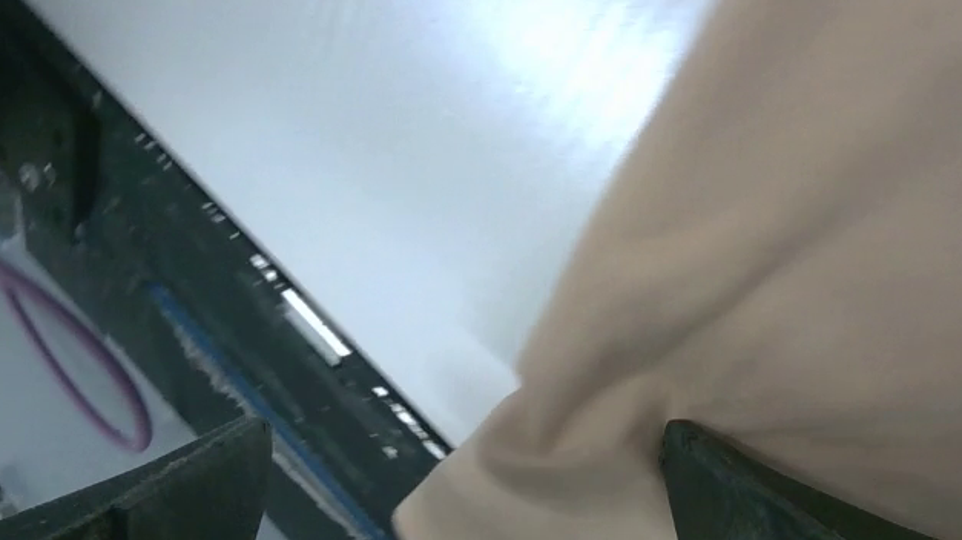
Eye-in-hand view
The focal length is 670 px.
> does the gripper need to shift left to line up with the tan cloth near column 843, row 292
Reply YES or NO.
NO
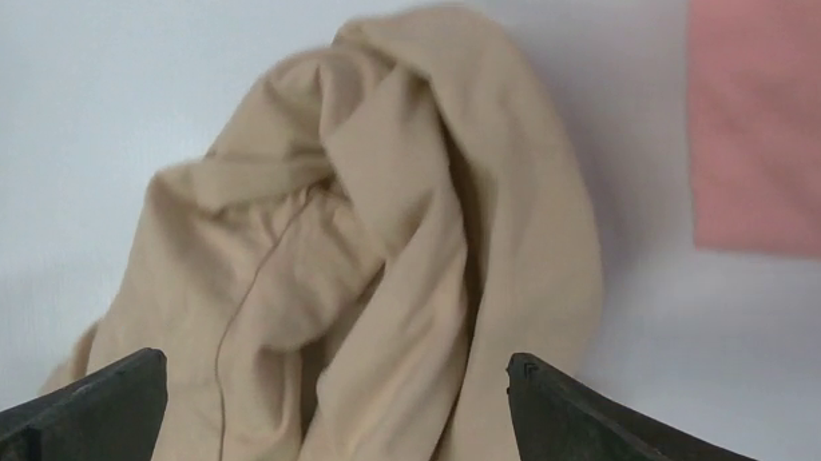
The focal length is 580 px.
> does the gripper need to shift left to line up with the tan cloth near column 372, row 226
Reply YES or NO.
NO
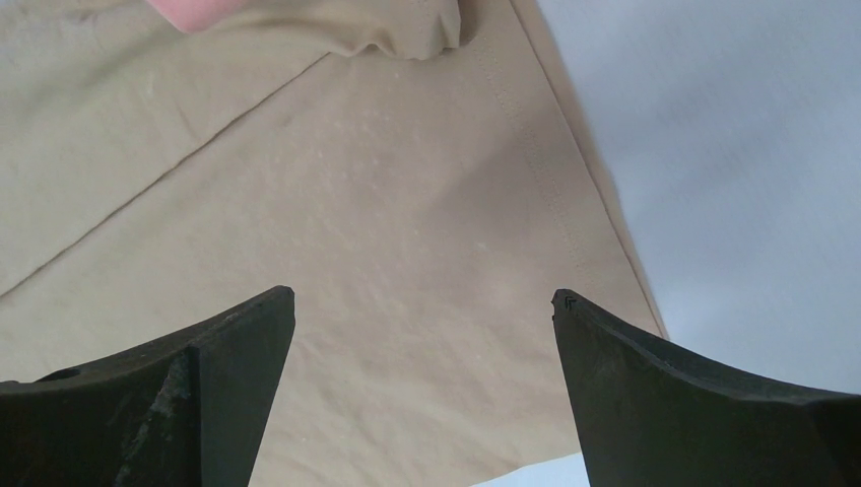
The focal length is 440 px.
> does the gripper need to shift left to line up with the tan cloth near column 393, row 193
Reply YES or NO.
YES
